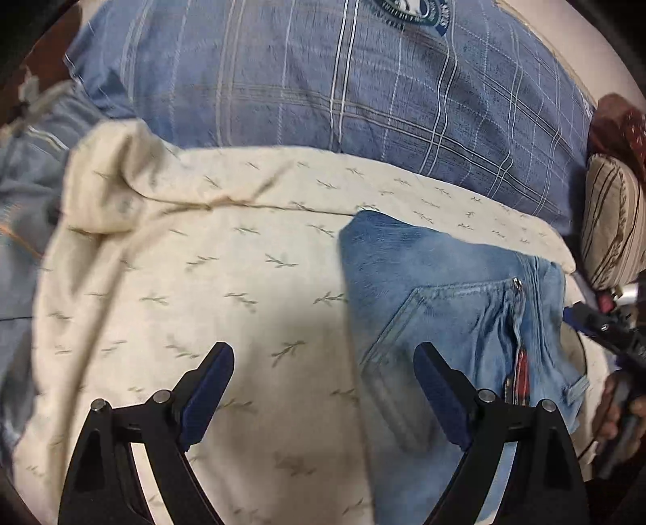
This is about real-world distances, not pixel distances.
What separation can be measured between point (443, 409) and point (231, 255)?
0.187 m

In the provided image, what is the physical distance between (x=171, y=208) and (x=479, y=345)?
28.4 cm

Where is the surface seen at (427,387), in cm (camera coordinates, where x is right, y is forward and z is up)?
(4.4, 8.9, -4.6)

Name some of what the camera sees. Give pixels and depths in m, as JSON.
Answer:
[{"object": "quilt", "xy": [201, 282], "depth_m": 0.178}]

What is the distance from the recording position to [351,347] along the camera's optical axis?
0.167 m

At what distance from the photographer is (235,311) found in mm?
170

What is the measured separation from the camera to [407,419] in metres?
0.116

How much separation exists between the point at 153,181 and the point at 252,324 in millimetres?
186

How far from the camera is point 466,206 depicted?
31.6 centimetres

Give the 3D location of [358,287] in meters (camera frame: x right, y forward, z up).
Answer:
(0.023, 0.161, -0.006)

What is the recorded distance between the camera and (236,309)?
172 mm

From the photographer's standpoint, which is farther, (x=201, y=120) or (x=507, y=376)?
(x=201, y=120)

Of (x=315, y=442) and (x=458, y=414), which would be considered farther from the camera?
(x=315, y=442)

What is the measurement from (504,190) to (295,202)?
383 millimetres

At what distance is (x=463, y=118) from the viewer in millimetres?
272

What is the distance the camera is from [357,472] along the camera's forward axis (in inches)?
4.69

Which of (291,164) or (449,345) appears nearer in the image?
(449,345)

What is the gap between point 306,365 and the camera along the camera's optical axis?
15.7 cm
